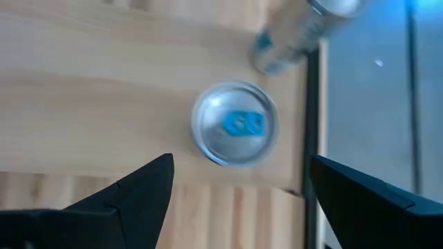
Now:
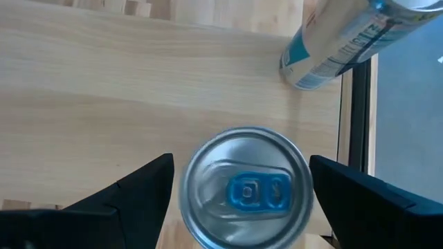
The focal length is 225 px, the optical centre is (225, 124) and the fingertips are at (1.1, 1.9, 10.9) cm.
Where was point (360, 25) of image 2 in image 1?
[307, 23]
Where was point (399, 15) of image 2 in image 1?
[328, 17]
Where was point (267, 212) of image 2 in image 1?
[250, 137]
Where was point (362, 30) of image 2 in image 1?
[308, 26]
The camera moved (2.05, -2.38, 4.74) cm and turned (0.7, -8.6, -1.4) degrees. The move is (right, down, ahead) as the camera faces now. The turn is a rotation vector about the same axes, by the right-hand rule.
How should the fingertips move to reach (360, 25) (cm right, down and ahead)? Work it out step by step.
Match in image 1: (307, 23)
Lens distortion: small, but the point shifts too little to triangulate reliably
Estimated depth ≈ 11.8 cm
Right of the camera = (x − centre x) × depth ÷ focal length = (360 − 225) × 11.8 ÷ 225 = 7.1 cm
Down from the camera = (y − centre y) × depth ÷ focal length = (25 − 124) × 11.8 ÷ 225 = -5.2 cm
Offset = (right, down, depth) − fingertips = (7.1, -5.2, 11.8) − (1.1, 1.9, 10.9) = (6.0, -7.1, 0.9) cm
Between the fingers? no
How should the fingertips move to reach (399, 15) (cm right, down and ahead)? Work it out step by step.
Match in image 1: (328, 17)
Lens distortion: small
Without the rotation = (328, 17) rotated by (-0.7, 8.6, 1.4) degrees = (374, 14)
Disparity in x = 374 − 399 = -25 px
Pixels from centre = 374 − 225 = 149 px
Depth = (focal length × move right − pixels from centre × move ahead) ÷ disparity = (225 × 2.05 − 149 × 4.74) ÷ (-25) = (461.25 − 706.26) ÷ (-25) = -245.01 ÷ (-25) = 9.8 cm
Right of the camera = (x − centre x) × depth ÷ focal length = (399 − 225) × 9.8 ÷ 225 = 7.6 cm
Down from the camera = (y − centre y) × depth ÷ focal length = (15 − 124) × 9.8 ÷ 225 = -4.7 cm
Offset = (right, down, depth) − fingertips = (7.6, -4.7, 9.8) − (1.1, 1.9, 10.9) = (6.5, -6.6, -1.1) cm
Between the fingers? no
